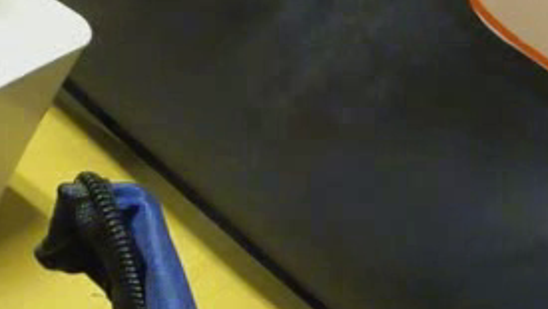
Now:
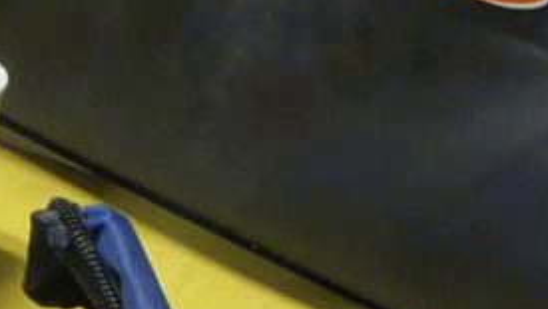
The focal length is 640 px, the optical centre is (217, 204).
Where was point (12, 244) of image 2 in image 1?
[41, 202]
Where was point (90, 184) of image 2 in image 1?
[129, 163]
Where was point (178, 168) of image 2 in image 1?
[220, 169]
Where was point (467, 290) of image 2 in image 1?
out of view
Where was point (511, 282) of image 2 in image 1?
out of view
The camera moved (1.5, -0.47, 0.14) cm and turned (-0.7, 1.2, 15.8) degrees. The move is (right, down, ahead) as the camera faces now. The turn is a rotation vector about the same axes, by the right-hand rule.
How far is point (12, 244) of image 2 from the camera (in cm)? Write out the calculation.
In image 1: (41, 202)
Lens distortion: too large to triangulate
Depth ≈ 55.1 cm
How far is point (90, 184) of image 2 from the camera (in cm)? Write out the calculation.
In image 1: (129, 163)
Lens distortion: too large to triangulate
Depth ≈ 66.9 cm
